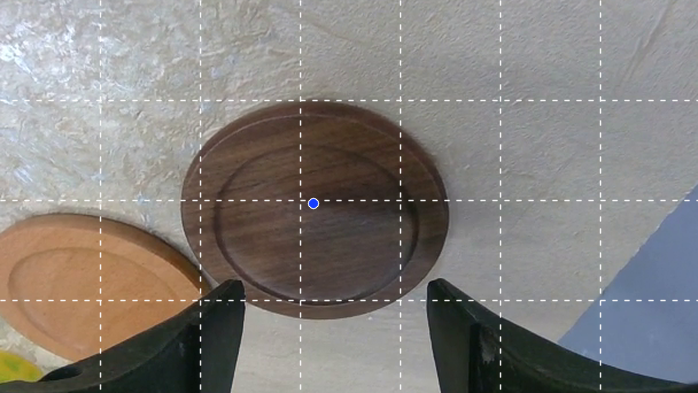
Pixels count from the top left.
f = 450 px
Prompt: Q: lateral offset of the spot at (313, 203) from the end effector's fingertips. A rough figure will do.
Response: left 7 mm

